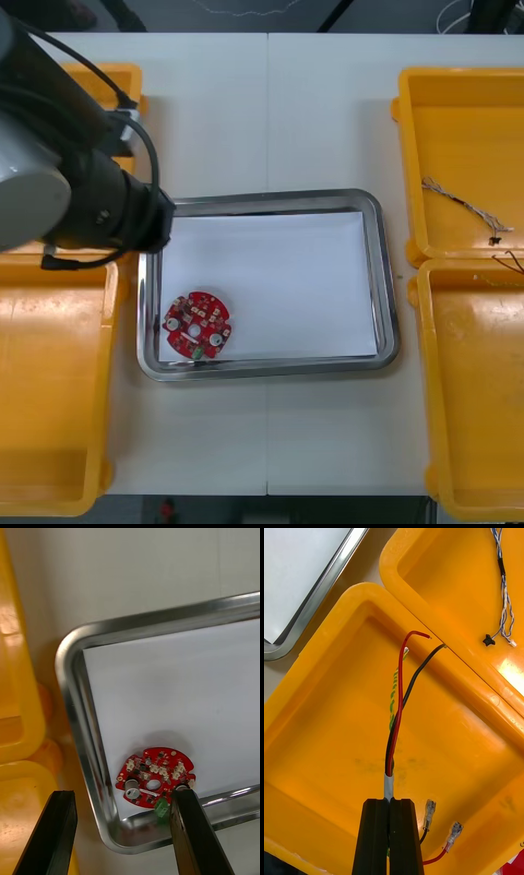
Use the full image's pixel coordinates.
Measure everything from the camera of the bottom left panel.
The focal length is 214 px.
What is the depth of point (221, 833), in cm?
29.8
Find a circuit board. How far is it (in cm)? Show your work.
Location: (155, 774)
Opposite edges: (127, 801), (182, 753)
Span in the image = √((182 - 127)² + (801 - 753)²) = 73 px
True span ≈ 9.0 cm
Depth = focal length · true span / span in the image = 214 · 9.0 / 73 = 26.4 cm
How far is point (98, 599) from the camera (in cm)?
21.4
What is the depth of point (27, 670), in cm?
15.3
